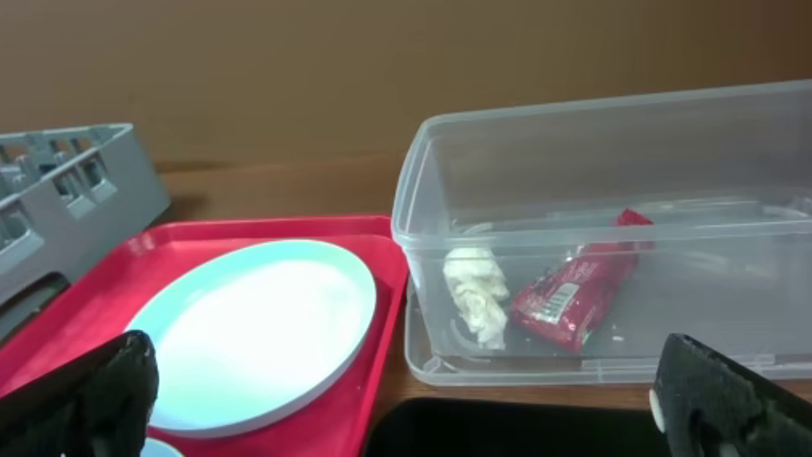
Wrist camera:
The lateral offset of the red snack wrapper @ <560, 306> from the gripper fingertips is 8.4 centimetres to the right.
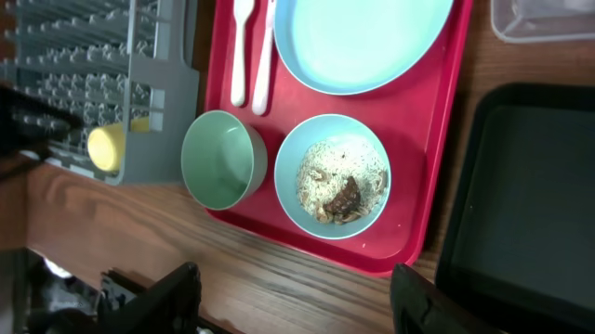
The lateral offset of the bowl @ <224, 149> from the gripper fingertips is 9.6 centimetres to the left.
